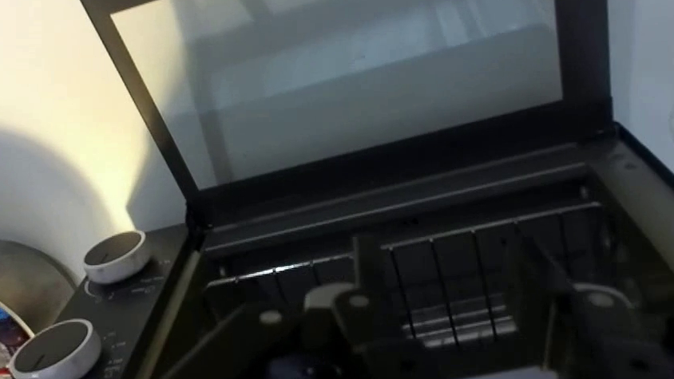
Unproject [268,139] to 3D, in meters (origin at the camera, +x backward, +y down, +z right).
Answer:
(-0.415, -0.035, -0.048)

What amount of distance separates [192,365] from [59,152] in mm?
381

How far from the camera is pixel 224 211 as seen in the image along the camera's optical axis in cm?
42.1

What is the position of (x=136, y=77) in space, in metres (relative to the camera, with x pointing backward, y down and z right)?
(-0.371, -0.070, -0.126)

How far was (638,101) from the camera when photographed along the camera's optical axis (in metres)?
0.382

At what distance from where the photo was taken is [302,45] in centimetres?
38.8

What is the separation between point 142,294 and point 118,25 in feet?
0.587

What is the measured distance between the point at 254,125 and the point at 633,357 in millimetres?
339

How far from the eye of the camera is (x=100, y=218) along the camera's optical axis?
17.80 inches

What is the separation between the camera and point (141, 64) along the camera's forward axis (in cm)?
40.2

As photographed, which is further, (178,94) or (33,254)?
(33,254)

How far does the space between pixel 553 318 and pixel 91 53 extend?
1.205 ft

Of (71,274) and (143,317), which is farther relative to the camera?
(71,274)

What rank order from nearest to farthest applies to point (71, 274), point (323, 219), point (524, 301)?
1. point (524, 301)
2. point (323, 219)
3. point (71, 274)

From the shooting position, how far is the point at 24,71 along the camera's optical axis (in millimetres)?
413

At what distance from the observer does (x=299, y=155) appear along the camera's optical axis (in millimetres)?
417

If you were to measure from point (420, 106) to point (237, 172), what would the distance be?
138 mm

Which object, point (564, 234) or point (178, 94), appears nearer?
point (564, 234)

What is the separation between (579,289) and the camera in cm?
13.1

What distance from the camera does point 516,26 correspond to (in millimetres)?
371

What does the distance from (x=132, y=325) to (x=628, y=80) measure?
0.339m

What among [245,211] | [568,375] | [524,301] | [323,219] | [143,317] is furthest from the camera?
[245,211]

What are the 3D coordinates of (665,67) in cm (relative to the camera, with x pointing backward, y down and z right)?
(-37.3, -7.7, 20.8)
